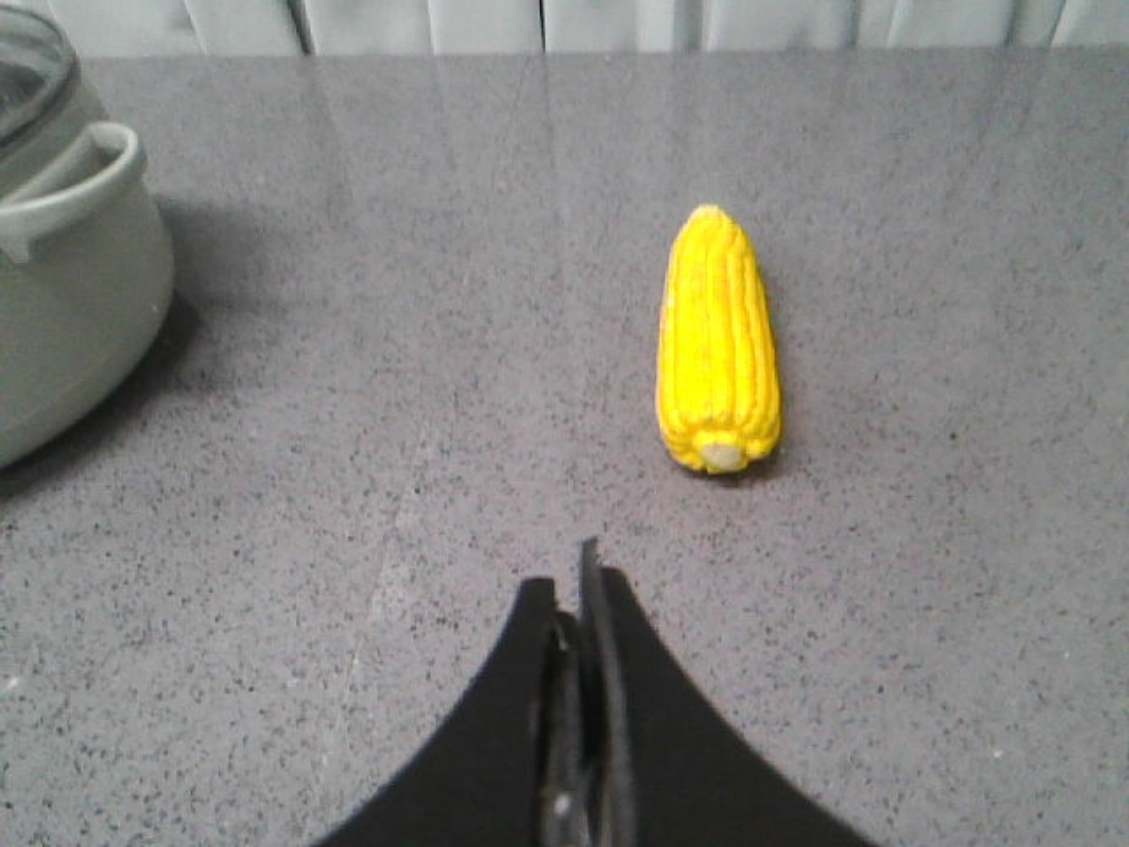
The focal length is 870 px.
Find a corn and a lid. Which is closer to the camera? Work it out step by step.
Corn: pixel (715, 380), depth: about 35.5 cm
Lid: pixel (37, 53), depth: about 40.8 cm
Compare the depths: 35.5 < 40.8
Closer to the camera: corn
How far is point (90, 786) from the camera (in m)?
0.29
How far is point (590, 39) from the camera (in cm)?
69.2
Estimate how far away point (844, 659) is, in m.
0.31
